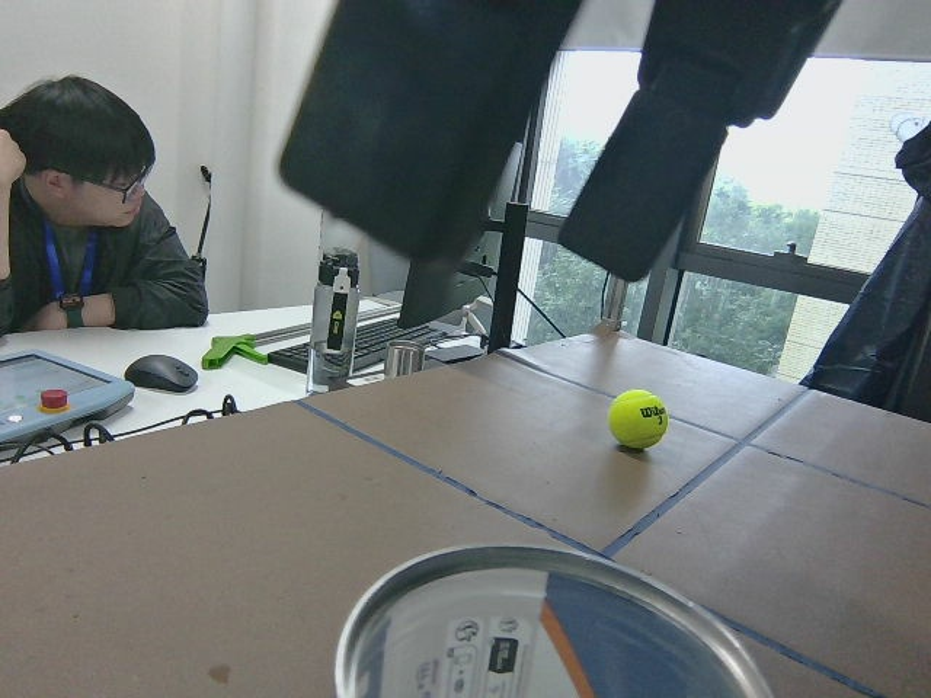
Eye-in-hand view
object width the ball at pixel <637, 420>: 2.5in
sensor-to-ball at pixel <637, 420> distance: 29.8in
